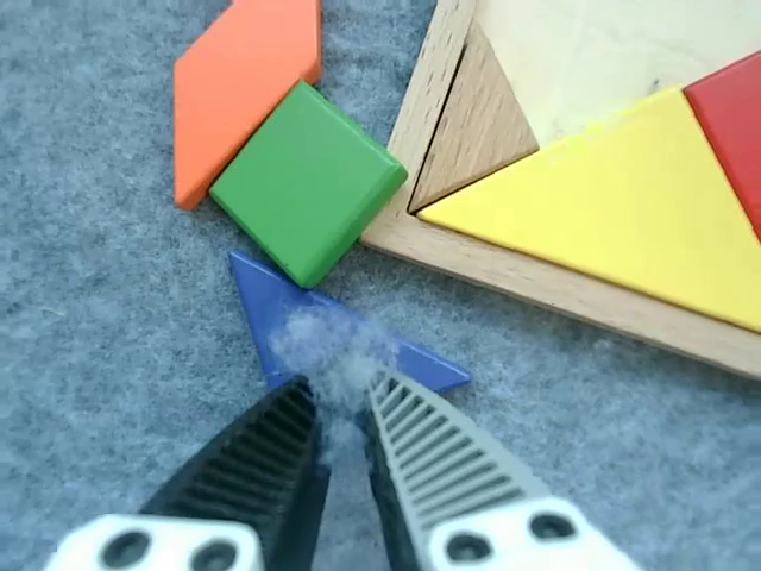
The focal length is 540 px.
1. Reading across the image the way English is read, which one comes earlier, the yellow triangle near column 627, row 202 or the blue triangle near column 270, row 296?
the blue triangle
2. Camera's view: is rightward or leftward the way to push the green square so it ends up touching the yellow triangle near column 627, row 202?
rightward
3. Treated as a south-up map, would the green square lie to the south of the blue triangle near column 270, row 296?
yes
